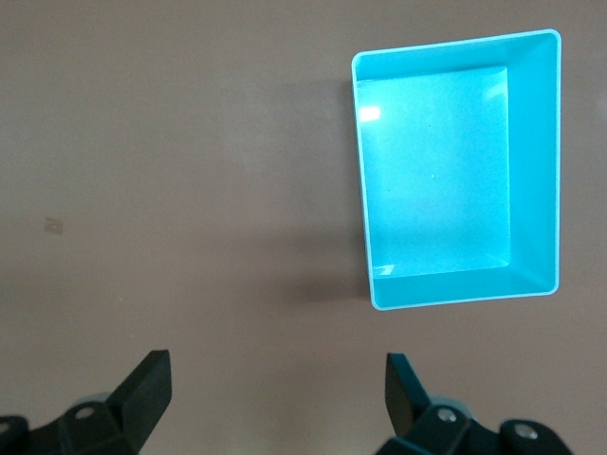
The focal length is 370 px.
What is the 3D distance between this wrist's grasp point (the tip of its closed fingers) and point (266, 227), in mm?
409

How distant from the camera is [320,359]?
0.598m

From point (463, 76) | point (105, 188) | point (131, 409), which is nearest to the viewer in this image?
point (131, 409)

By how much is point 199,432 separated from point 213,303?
237mm

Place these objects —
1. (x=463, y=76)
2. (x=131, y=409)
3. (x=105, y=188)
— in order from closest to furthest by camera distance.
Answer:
(x=131, y=409)
(x=463, y=76)
(x=105, y=188)

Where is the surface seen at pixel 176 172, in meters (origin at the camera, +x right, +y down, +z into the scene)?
(-0.195, -0.086, 0.555)

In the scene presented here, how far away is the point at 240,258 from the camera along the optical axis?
1.884 feet

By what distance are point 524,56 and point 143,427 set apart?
0.574m

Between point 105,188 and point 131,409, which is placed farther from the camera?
point 105,188

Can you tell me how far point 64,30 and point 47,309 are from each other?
0.432 meters

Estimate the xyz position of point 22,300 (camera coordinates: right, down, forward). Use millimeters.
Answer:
(-466, 118, 597)

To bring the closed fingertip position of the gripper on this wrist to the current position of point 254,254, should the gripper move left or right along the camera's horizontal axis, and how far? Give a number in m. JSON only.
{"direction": "left", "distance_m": 0.069}

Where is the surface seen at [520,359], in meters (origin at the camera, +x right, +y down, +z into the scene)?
(0.347, 0.212, 0.589)

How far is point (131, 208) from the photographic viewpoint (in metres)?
0.566

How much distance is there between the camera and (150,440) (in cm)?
63.3

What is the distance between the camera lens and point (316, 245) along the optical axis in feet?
1.862

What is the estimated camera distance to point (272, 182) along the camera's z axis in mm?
553

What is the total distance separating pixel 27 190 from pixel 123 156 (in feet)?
0.540

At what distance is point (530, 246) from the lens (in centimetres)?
51.3

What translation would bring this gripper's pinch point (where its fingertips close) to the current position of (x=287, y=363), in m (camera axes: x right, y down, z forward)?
(-0.019, 0.161, 0.437)

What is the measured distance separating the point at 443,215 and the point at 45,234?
62.4 cm

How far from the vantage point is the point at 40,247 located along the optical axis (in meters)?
0.581

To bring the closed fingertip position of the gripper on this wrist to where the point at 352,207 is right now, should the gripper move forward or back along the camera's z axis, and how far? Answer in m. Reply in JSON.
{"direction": "forward", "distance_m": 0.393}

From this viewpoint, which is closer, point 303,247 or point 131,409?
point 131,409

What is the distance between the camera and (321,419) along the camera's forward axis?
2.022 feet

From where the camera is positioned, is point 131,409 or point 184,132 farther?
point 184,132

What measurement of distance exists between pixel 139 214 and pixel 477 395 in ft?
2.029
